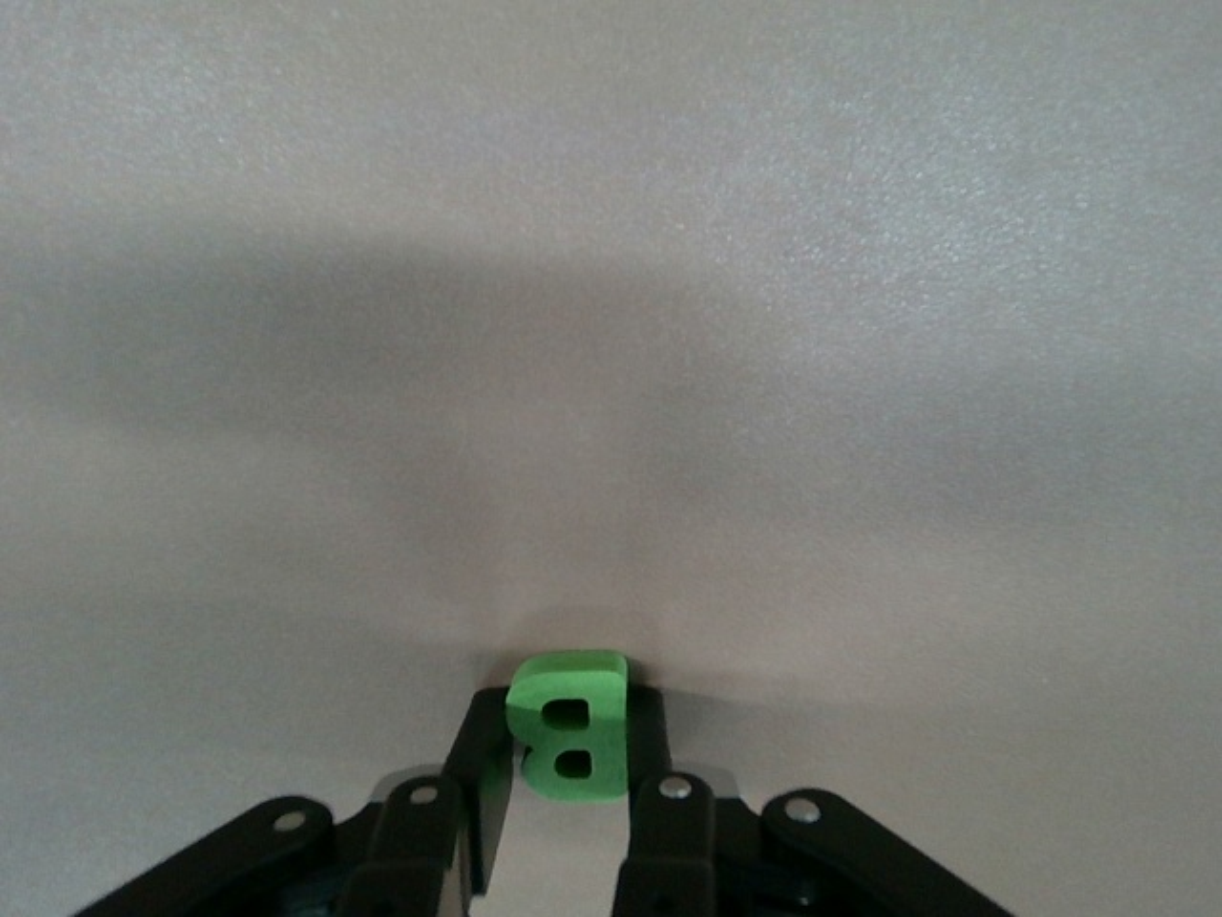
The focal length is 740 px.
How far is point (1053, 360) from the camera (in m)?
0.14
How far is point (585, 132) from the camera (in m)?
0.13
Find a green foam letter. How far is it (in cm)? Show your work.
Pixel: (566, 705)
Edge pixels: (567, 652), (567, 799)
Apparent size = 799 - 652 = 147 px
Physical size: about 3.1 cm
Depth = focal length * physical size / apparent size = 740 * 3.1 / 147 = 15.6 cm
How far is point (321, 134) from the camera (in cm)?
13.0
